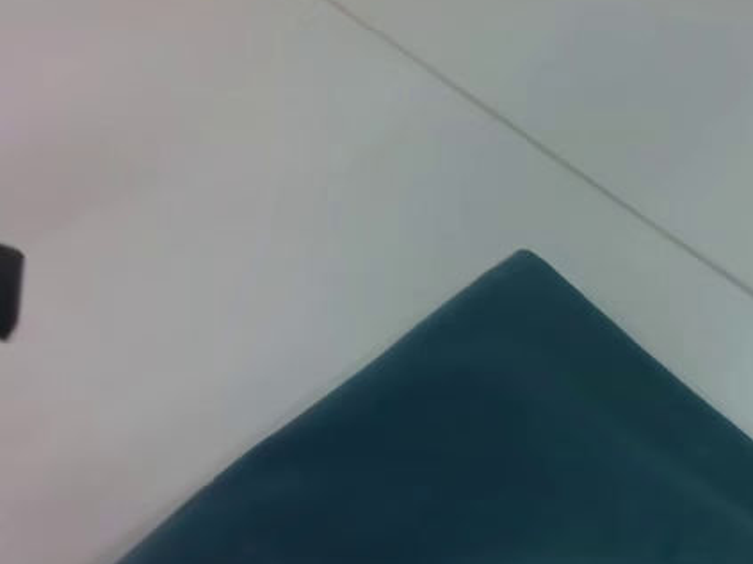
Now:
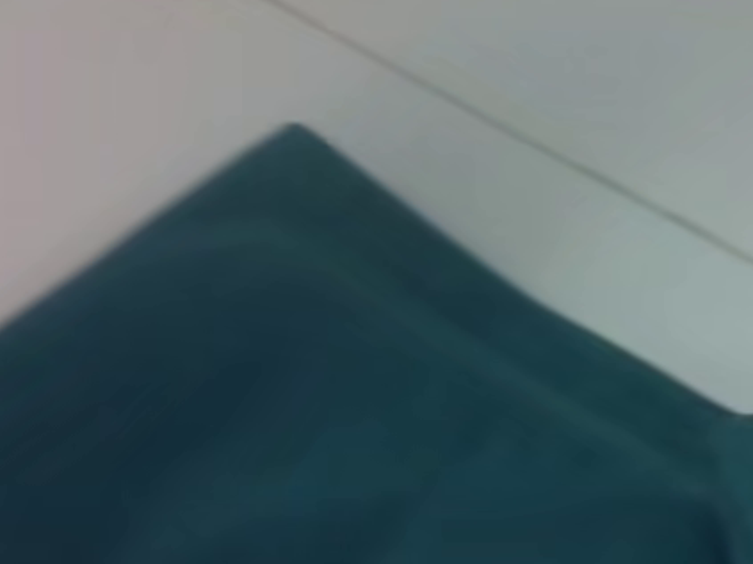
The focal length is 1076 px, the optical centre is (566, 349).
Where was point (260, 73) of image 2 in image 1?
[501, 194]
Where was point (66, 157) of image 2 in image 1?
[347, 262]
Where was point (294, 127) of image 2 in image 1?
[526, 253]
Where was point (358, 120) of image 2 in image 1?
[581, 242]
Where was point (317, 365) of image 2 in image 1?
[543, 466]
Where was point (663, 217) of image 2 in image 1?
out of view
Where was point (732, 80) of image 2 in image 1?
out of view
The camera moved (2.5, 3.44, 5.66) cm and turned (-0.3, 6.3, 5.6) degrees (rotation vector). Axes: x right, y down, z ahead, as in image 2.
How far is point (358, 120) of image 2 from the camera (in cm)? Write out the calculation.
Same point in image 1: (581, 242)
Lens distortion: small
Without the rotation = (581, 242) rotated by (0.3, -6.3, -5.6) degrees = (452, 241)
Shift in y = 241 - 120 = 121 px
Pixels from centre = 241 - 349 = -108 px
Depth = (focal length * move down - pixels from centre * move ahead) / shift = (1076 * 3.44 - (-108) * 5.66) / 121 = (3701.44 - (-611.28)) / 121 = 4312.72 / 121 = 35.6 cm
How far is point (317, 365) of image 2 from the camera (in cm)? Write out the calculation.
Same point in image 1: (543, 466)
Lens distortion: small
Without the rotation = (543, 466) rotated by (0.3, -6.3, -5.6) degrees = (436, 469)
Shift in x = 436 - 317 = 119 px
Pixels from centre = 436 - 566 = -130 px
Depth = (focal length * move right - pixels from centre * move ahead) / shift = (1076 * 2.5 - (-130) * 5.66) / 119 = (2690 - (-735.8)) / 119 = 3425.8 / 119 = 28.8 cm
